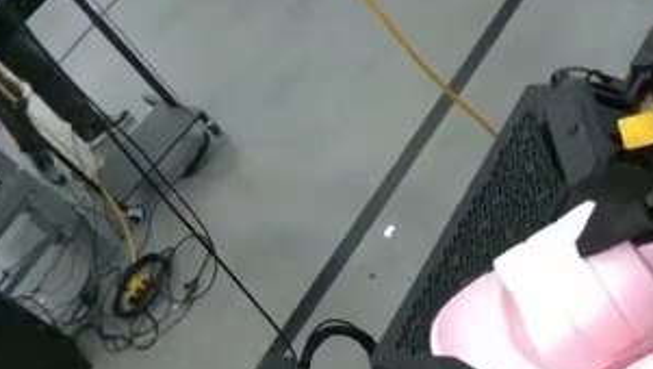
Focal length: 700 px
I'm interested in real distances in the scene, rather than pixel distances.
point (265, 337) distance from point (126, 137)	1.5 metres
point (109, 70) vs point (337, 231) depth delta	1.4 metres
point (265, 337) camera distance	2.1 metres
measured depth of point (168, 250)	2.7 metres
